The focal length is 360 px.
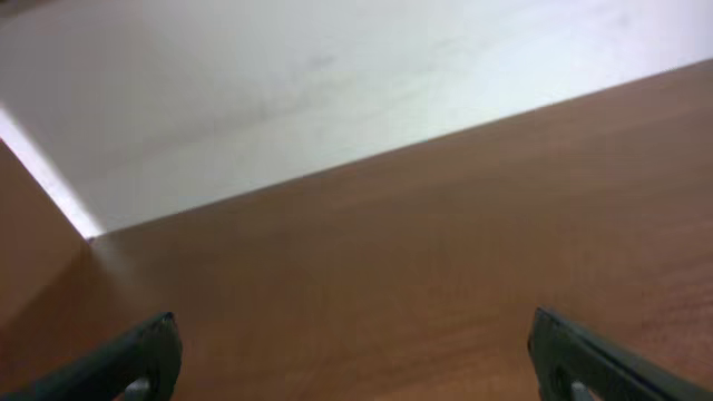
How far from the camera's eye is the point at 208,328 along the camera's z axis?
1.231ft

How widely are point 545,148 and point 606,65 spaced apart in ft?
0.719

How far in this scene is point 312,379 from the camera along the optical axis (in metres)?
0.287

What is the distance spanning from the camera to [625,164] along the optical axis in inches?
15.82

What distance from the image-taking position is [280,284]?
1.318ft

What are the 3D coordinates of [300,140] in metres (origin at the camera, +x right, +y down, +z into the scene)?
(-0.098, -0.102, 0.612)

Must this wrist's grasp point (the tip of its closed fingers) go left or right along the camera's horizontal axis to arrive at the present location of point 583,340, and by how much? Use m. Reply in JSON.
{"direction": "right", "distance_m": 0.048}

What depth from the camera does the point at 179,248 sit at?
544mm

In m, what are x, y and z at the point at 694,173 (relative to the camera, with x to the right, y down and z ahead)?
(0.335, -0.028, 0.357)

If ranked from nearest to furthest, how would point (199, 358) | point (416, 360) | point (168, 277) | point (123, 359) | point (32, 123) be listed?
point (123, 359), point (416, 360), point (199, 358), point (168, 277), point (32, 123)

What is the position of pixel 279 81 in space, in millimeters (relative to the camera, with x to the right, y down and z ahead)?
(-124, -186, 564)

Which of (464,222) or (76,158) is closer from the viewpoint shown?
(464,222)

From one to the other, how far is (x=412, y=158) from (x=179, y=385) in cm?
42.0

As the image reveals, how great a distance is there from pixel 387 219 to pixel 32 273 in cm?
57.0

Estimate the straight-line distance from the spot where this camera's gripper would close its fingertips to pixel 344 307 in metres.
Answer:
0.258

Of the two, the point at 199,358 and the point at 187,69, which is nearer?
the point at 199,358

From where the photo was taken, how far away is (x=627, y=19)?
53.2cm

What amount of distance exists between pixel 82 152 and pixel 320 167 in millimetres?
406

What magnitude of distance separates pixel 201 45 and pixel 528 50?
0.495m

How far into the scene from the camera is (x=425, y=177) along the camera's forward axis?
0.510 meters

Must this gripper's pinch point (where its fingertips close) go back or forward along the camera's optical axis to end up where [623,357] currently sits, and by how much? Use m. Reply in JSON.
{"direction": "back", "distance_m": 0.029}

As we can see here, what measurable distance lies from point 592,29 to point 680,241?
15.29 inches

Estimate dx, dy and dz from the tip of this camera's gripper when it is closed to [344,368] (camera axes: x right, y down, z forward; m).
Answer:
(-0.010, 0.100, 0.192)

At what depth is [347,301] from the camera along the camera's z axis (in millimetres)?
350

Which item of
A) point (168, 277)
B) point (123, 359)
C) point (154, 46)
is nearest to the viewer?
point (123, 359)

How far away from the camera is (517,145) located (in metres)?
0.510

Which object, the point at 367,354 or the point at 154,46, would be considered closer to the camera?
the point at 367,354
